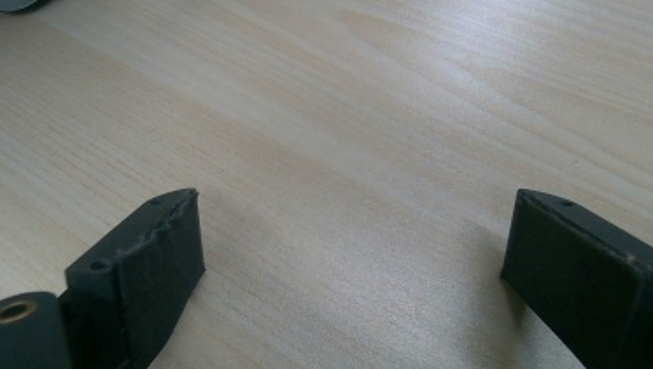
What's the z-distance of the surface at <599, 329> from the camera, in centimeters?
6.5 cm.
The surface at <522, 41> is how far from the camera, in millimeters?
146 mm.
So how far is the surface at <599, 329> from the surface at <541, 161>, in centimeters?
6.8 cm.
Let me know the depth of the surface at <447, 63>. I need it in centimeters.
14.0 cm.
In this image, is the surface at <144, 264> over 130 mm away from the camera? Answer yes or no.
No.
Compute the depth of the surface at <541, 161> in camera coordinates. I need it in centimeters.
12.1 cm.
